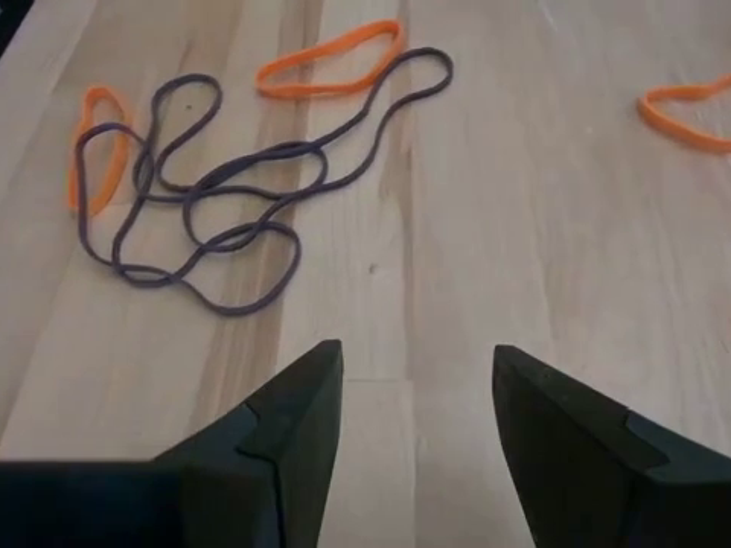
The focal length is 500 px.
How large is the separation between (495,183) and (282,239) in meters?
0.09

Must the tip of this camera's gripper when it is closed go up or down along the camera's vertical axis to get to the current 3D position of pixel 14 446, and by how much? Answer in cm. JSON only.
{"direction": "down", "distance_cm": 3.9}

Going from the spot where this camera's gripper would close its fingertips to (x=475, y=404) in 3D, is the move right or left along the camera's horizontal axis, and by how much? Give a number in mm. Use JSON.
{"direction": "right", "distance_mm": 22}

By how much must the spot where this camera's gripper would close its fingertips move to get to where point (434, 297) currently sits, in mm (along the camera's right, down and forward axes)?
(12, -11, 64)

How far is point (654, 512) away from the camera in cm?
5.4

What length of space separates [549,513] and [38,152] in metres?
0.26

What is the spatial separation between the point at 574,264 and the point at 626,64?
0.360ft

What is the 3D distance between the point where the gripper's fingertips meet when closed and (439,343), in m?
0.06

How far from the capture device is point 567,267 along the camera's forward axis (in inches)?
6.80

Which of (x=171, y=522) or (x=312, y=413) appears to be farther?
(x=312, y=413)

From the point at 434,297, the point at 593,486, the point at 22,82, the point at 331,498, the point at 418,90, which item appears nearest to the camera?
the point at 593,486

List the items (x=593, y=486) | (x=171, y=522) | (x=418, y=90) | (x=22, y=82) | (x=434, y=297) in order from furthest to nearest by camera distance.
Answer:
(x=22, y=82) > (x=418, y=90) > (x=434, y=297) > (x=593, y=486) > (x=171, y=522)

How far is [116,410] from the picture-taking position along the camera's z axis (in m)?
0.17

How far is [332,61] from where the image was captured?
0.24m

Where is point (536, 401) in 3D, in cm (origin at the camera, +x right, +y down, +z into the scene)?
(2.9, 2.1, 8.2)

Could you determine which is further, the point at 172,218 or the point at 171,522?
the point at 172,218

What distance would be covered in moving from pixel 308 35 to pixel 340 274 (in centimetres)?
14.5

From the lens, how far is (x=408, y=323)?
6.68 inches

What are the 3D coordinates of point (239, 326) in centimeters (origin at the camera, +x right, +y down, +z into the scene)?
(-4.5, 1.9, 17.7)

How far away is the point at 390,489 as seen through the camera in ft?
0.47

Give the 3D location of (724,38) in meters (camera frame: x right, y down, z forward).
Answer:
(0.162, -0.106, 0.218)

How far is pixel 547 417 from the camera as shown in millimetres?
78

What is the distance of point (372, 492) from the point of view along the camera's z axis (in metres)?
0.14

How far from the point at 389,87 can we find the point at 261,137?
0.06m

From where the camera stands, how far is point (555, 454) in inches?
3.01

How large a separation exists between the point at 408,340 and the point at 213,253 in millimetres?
84

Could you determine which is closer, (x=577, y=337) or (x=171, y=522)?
(x=171, y=522)
